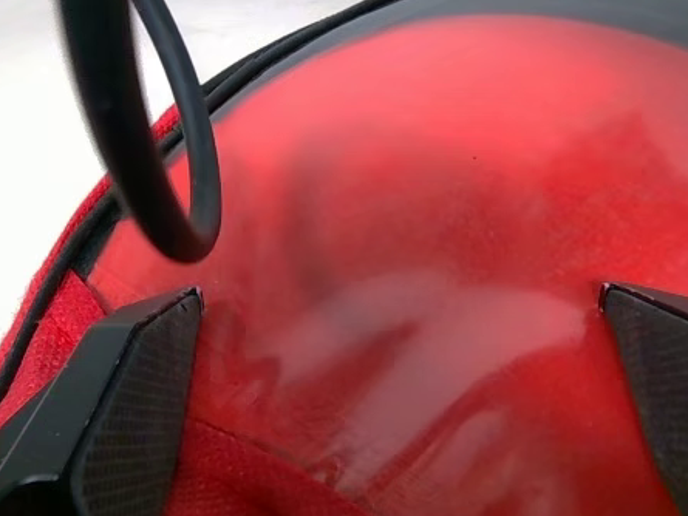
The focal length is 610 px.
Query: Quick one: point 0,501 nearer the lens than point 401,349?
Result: yes
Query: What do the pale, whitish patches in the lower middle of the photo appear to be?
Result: Glare or reflected light
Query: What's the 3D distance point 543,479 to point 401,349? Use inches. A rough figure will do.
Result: 1 inch
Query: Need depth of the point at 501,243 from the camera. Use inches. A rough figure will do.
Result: Its depth is about 4 inches.
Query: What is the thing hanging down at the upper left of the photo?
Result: A black, cord-like loop
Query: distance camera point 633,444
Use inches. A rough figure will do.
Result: 4 inches.
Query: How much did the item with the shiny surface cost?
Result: The photo doesn't show a price, so I can't tell what it cost.
